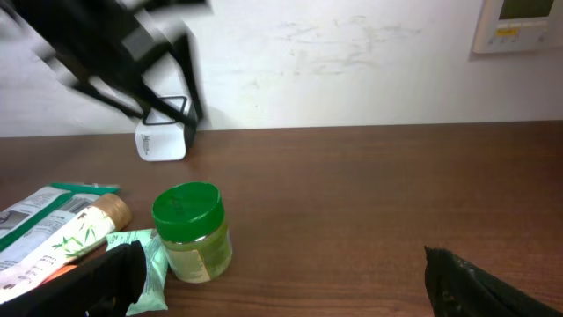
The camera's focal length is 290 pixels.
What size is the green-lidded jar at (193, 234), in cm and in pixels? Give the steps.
True size: about 10.0 cm
Endpoints: (181, 185), (205, 281)
Size in the image = sqrt((205 - 181)^2 + (281 - 185)^2) = 99 px
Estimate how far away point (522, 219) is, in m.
0.347
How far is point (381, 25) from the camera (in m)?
0.538
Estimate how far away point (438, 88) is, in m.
0.587
